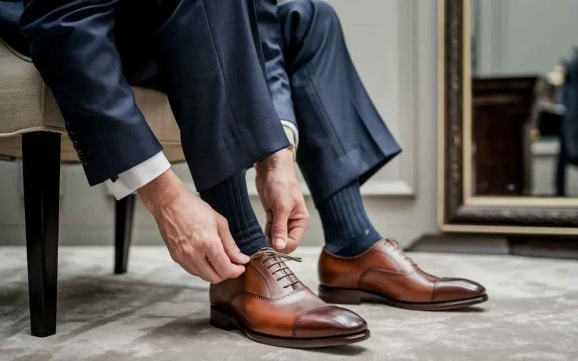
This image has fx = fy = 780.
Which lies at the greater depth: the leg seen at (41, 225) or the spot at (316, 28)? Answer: the spot at (316, 28)
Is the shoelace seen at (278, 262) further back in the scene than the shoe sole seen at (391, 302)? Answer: no
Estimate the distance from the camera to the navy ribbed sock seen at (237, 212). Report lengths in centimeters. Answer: roughly 114.8 cm
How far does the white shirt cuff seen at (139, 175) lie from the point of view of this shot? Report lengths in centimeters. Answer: roughly 105.2 cm
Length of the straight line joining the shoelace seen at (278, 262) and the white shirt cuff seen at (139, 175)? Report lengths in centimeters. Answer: roughly 24.2 cm
